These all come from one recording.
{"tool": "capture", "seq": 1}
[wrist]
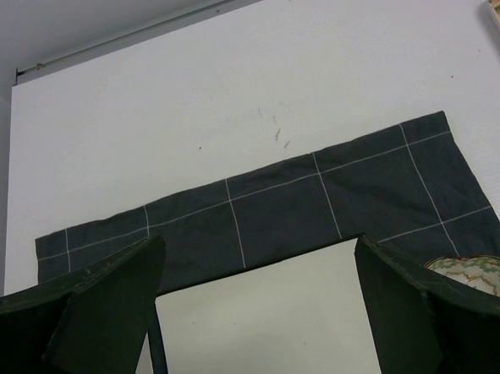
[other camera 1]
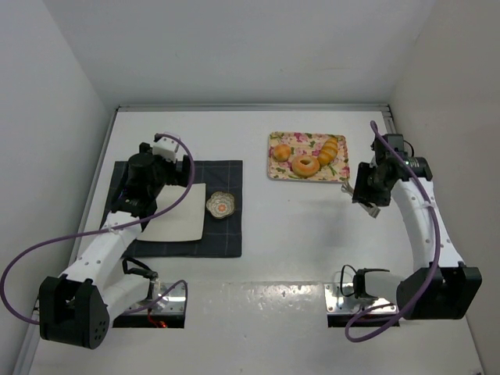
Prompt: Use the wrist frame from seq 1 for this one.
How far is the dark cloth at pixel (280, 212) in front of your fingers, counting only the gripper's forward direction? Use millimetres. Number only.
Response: 134

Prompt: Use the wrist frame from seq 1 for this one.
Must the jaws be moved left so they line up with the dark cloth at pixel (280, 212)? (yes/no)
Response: No

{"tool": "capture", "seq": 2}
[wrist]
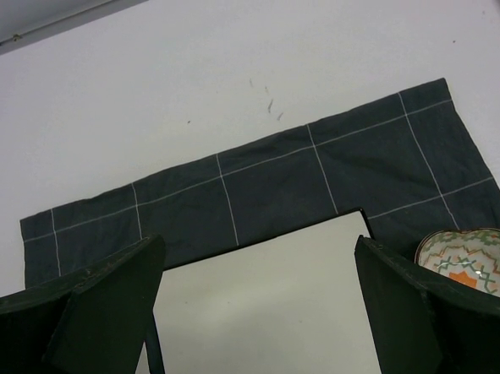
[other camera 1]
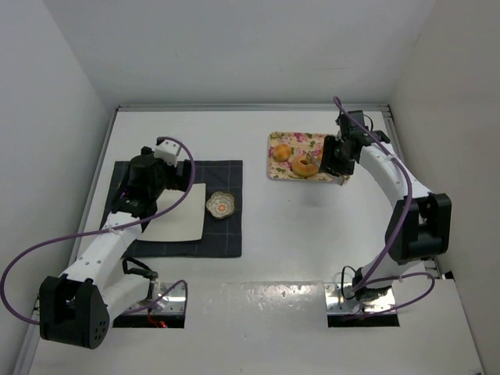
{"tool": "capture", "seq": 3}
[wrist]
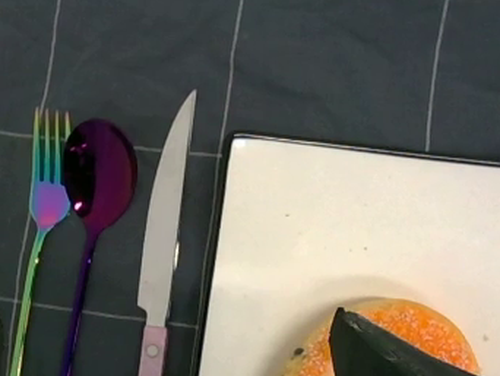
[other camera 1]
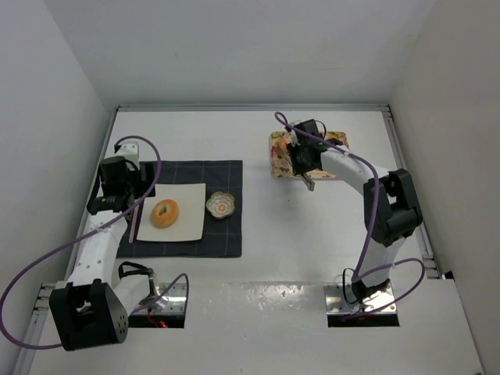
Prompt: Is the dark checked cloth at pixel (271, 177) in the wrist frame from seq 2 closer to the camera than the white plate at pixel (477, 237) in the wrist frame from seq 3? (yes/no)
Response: No

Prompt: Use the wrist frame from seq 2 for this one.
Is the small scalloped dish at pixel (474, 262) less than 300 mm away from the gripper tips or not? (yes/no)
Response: Yes

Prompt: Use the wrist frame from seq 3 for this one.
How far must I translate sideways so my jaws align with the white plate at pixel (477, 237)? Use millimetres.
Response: right by 138

